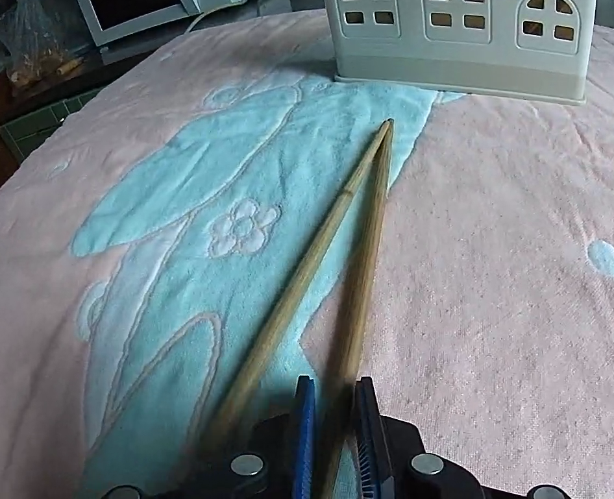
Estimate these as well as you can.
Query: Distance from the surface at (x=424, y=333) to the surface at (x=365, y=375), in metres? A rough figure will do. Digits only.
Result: 0.03
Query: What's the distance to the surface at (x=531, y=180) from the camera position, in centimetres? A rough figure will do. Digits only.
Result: 18
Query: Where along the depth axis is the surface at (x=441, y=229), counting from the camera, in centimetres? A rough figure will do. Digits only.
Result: 17
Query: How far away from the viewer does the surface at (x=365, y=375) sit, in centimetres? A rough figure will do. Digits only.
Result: 13
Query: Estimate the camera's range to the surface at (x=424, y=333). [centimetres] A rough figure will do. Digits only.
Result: 13
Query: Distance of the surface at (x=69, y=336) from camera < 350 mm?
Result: yep
